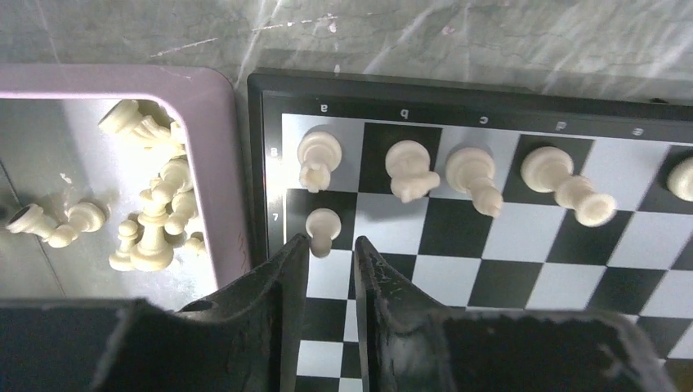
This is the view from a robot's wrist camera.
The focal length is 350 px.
Query: What's the as-the-crow-flies distance from pixel x=455, y=262 to pixel x=108, y=277 in millimetres? Tell me briefly.
Result: I get 190 mm.
Query: Pixel x=108, y=277 is further than pixel x=292, y=318 by how much in millimetres? Tell me briefly.
Result: Roughly 92 mm farther from the camera.
Query: what depth is pixel x=430, y=64 at
I need it in millimetres. Tell me briefly.
Result: It's roughly 146 mm from the lens.
Query: please estimate depth for pixel x=355, y=101
I need it in millimetres. Tell me briefly.
Result: 137 mm from the camera.
